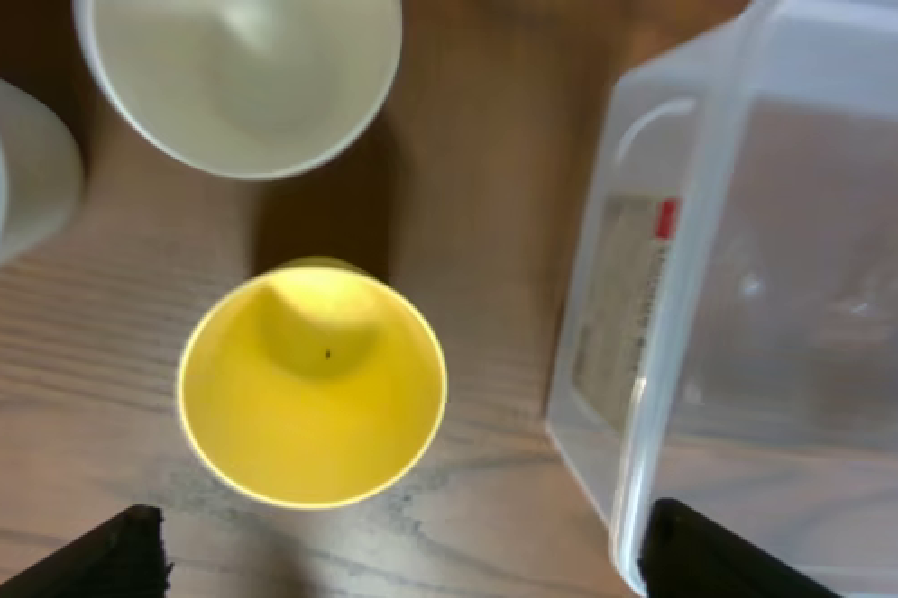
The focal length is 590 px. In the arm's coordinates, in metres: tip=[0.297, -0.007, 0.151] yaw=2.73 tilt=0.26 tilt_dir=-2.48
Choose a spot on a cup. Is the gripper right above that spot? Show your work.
Cup: pixel (312, 375)
Going straight down, the gripper lands at: (343, 319)
Gap right in the image: about -0.013 m
Gap up in the image: about -0.024 m
Image right, in the arm's axes = (cos(yaw), sin(yaw)) = (cos(2.73), sin(2.73)) = (-0.916, 0.400)
Image up, in the arm's axes = (-sin(yaw), cos(yaw)) = (-0.400, -0.916)
Move = gap right * image right + gap up * image up = -0.013 * (-0.916, 0.400) + (-0.024) * (-0.400, -0.916) = (0.022, 0.017) m
New position = tip + move = (0.297, -0.007) + (0.022, 0.017) = (0.319, 0.010) m
Distance to move = sqrt(0.022^2 + 0.017^2) = 0.028 m
Lined up (within 0.02 m)? 0.028 >= 0.02, so no
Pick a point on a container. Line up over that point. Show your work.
Container: pixel (758, 398)
Going straight down, the gripper lands at: (343, 319)
Gap right in the image: about 0.202 m
Gap up in the image: about -0.043 m
Image right, in the arm's axes = (cos(yaw), sin(yaw)) = (cos(2.73), sin(2.73)) = (-0.916, 0.400)
Image up, in the arm's axes = (-sin(yaw), cos(yaw)) = (-0.400, -0.916)
Move = gap right * image right + gap up * image up = 0.202 * (-0.916, 0.400) + (-0.043) * (-0.400, -0.916) = (-0.168, 0.120) m
New position = tip + move = (0.297, -0.007) + (-0.168, 0.120) = (0.129, 0.113) m
Distance to move = sqrt((-0.168)^2 + 0.120^2) = 0.206 m
Already lined up (within 0.02 m)? 0.206 >= 0.02, so no
